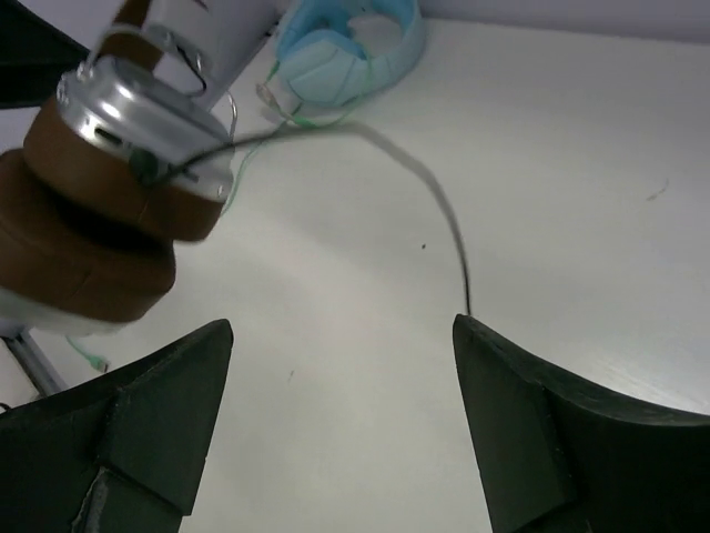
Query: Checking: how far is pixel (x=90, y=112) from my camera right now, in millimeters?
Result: I'd say 155 mm.
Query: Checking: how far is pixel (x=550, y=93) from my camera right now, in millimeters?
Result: I'd say 483 mm.
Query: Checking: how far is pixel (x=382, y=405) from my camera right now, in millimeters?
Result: I'd say 401 mm.
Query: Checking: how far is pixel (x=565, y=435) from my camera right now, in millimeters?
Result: I'd say 71 mm.
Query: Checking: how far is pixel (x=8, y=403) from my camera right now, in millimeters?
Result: I'd say 589 mm.
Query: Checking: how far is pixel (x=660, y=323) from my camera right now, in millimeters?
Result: I'd say 345 mm.
